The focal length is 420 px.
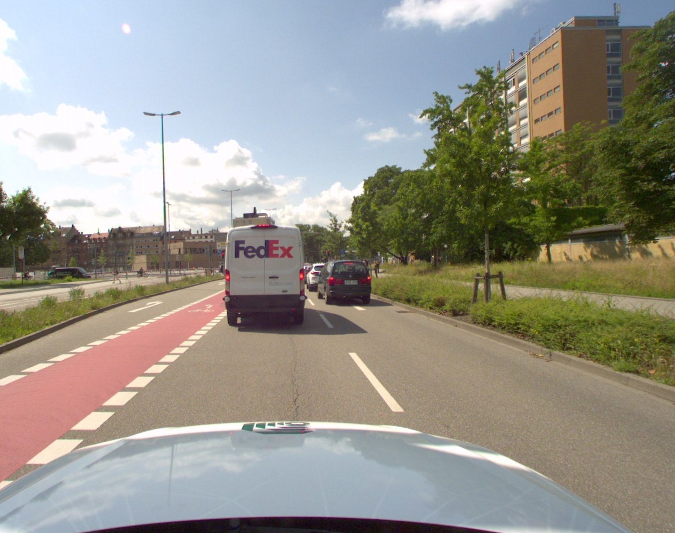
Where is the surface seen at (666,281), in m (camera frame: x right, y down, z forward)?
(10.41, 0.48, 15.52)

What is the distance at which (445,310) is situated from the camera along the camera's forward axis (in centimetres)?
1265

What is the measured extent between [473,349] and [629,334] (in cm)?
217

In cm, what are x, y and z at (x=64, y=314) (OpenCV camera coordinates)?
(-783, 136, 1078)

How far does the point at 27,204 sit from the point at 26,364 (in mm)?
40397

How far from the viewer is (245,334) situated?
9.14 metres

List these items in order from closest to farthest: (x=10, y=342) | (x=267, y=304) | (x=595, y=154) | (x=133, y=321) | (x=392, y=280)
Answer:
1. (x=10, y=342)
2. (x=267, y=304)
3. (x=133, y=321)
4. (x=392, y=280)
5. (x=595, y=154)

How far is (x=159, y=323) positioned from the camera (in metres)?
10.7

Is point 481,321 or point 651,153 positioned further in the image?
point 651,153

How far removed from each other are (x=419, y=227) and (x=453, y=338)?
93.1ft

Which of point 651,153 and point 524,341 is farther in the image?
point 651,153

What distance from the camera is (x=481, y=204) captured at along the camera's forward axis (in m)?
11.4

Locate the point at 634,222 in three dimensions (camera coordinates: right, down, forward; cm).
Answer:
(1319, -196, 2152)

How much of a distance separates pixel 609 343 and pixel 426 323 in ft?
16.3

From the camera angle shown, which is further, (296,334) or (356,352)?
(296,334)

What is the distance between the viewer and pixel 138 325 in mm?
10332

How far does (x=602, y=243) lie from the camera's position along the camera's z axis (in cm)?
3637

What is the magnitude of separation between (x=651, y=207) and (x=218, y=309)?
17783 mm

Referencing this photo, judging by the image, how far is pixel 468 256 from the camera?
48654 millimetres

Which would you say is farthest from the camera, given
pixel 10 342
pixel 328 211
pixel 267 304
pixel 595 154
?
pixel 328 211

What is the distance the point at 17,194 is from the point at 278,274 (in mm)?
41524

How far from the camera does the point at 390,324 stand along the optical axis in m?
10.9

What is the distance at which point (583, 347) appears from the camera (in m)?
6.98
